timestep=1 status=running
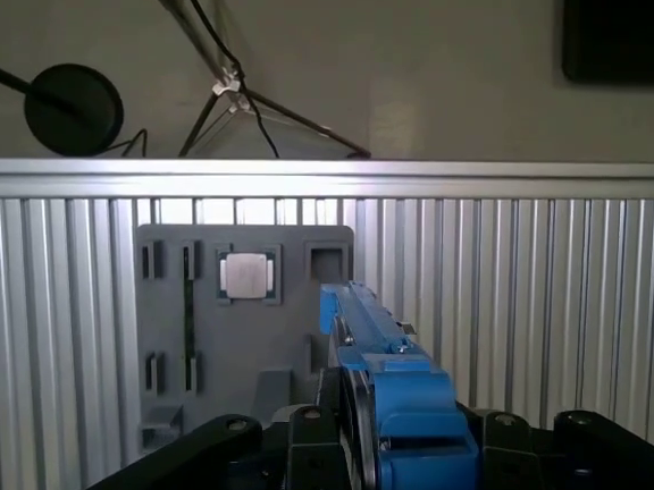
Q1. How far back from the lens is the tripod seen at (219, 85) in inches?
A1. 35.2

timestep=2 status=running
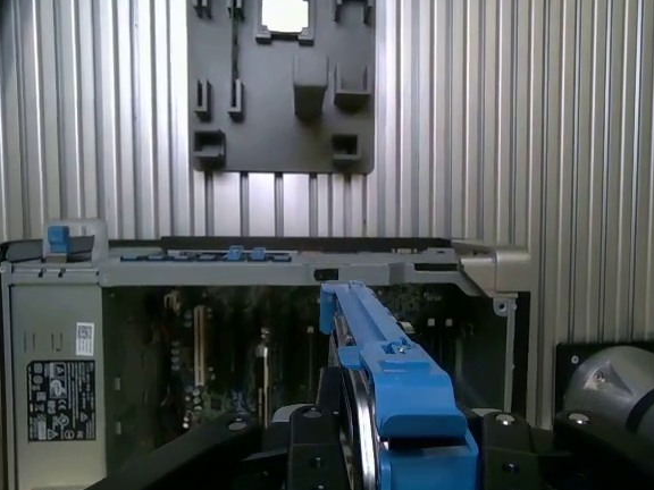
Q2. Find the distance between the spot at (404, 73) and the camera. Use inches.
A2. 20.5

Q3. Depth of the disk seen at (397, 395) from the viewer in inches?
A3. 4.4

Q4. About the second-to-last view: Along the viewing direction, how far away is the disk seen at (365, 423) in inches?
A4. 4.5

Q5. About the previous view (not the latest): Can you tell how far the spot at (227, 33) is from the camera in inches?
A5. 48.1

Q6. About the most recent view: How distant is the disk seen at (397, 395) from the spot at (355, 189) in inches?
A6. 16.7

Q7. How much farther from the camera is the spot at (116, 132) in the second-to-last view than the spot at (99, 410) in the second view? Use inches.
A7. 33.8

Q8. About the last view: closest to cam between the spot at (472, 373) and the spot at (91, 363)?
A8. spot at (91, 363)

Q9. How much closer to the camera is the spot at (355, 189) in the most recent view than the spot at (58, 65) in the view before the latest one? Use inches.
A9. 26.7

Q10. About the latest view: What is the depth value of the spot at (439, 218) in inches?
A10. 20.8

